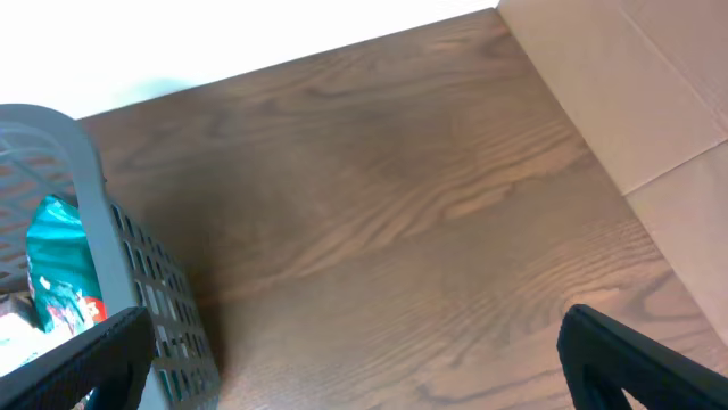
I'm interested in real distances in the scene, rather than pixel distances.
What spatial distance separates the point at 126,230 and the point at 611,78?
0.62 meters

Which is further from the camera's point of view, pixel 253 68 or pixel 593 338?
pixel 253 68

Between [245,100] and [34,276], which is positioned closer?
[34,276]

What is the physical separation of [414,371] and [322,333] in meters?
0.13

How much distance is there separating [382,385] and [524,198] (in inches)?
13.22

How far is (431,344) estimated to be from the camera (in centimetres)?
47.6

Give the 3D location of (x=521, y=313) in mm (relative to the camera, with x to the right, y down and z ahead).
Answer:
(216, 148, 494)

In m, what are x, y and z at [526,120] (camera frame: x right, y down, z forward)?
(0.273, -0.137, 0.607)

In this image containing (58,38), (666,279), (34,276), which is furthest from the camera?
(666,279)

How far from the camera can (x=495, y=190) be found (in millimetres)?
558

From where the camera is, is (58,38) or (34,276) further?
(58,38)

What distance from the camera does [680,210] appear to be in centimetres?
49.0

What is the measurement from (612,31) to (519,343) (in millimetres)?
439

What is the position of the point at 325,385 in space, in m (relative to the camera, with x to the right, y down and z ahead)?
(-0.043, 0.224, 0.453)

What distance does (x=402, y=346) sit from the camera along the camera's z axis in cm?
47.3

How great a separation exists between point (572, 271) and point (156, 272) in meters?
0.52

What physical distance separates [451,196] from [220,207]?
339 mm

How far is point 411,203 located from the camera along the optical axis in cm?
54.6

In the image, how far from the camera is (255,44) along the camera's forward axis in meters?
0.57

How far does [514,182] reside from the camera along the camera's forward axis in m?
0.56

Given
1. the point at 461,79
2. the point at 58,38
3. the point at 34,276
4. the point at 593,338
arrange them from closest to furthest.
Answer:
the point at 593,338 < the point at 34,276 < the point at 58,38 < the point at 461,79

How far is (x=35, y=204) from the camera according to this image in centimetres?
34.1

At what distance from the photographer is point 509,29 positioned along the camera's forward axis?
677mm
